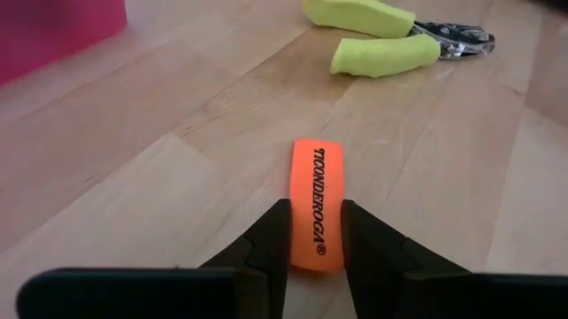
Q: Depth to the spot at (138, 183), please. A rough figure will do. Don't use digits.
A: Four inches.
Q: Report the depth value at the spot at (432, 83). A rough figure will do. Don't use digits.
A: Seven inches.
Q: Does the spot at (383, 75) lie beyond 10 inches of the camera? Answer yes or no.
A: No.
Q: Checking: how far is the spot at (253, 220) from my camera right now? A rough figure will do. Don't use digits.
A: Four inches.
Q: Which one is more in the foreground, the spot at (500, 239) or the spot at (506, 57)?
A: The spot at (500, 239).
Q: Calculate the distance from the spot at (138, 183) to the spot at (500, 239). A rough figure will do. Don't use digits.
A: Six inches.
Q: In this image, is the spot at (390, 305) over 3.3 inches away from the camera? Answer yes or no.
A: No.
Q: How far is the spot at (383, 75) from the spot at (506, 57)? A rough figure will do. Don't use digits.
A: Four inches.
